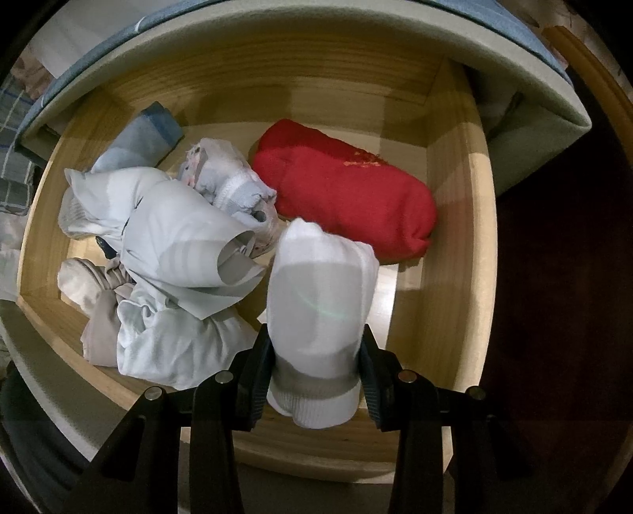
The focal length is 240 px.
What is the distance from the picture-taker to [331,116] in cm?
18.6

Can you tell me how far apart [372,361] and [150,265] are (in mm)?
114

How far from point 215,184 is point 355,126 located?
0.129 meters

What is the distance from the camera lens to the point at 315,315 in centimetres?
9.1

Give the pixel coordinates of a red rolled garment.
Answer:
[344,190]

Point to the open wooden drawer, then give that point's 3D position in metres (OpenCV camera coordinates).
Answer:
[455,245], at (0.081, -0.013, 0.125)

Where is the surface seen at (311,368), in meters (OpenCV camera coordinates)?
(-0.002, 0.040, 0.091)

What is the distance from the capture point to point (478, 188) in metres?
0.104

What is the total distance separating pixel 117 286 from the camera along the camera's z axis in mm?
161

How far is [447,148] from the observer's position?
0.141 m

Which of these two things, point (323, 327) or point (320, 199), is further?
point (320, 199)

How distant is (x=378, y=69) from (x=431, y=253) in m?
0.172

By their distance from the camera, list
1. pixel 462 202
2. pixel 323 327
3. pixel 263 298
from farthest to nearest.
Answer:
pixel 263 298 → pixel 462 202 → pixel 323 327

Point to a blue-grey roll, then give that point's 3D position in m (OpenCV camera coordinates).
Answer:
(139, 138), at (-0.150, -0.109, 0.143)

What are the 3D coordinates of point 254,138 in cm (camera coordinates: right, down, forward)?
(-5.4, -11.3, 18.5)

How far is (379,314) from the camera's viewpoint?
0.535ft

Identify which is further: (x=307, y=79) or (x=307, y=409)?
(x=307, y=79)

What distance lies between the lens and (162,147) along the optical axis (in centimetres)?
16.5

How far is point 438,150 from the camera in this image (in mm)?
156

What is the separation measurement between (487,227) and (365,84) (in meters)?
0.182
